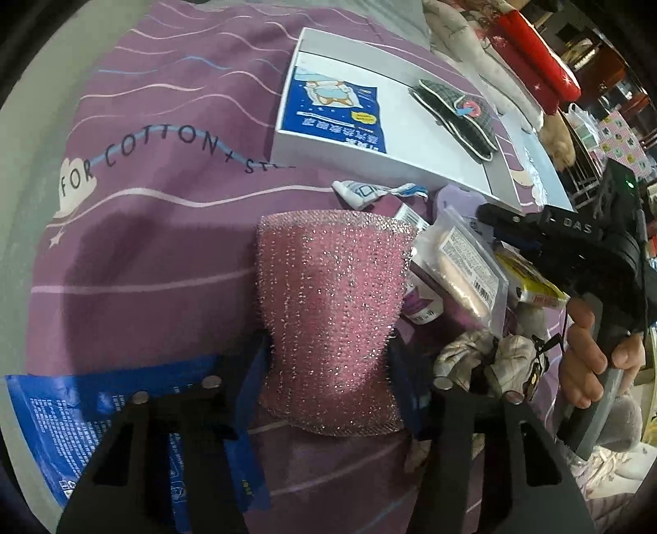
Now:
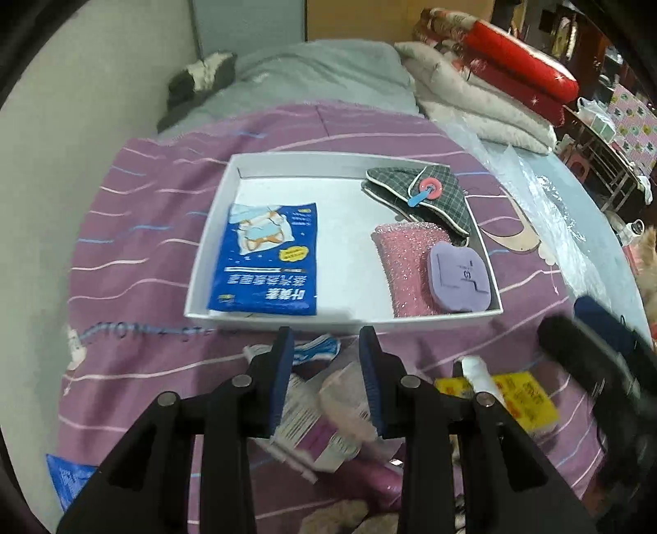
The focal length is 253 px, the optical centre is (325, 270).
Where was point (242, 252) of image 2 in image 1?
[315, 103]
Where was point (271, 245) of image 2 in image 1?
[342, 105]
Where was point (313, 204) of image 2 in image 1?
[374, 88]
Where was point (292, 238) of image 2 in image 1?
[360, 106]
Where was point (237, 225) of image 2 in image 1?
[304, 82]
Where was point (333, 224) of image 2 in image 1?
[391, 108]
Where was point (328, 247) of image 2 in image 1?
[390, 123]
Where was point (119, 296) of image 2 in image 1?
[173, 108]
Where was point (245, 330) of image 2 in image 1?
[331, 166]
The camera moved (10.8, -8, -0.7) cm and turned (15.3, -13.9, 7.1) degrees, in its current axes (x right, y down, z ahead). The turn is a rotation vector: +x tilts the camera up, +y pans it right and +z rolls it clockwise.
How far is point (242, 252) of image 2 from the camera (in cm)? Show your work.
In image 1: (315, 103)
Lens distortion: too large to triangulate
Estimated depth ≈ 23.7 cm
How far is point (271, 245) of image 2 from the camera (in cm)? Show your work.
In image 1: (342, 105)
Lens distortion: too large to triangulate
Estimated depth ≈ 24.2 cm
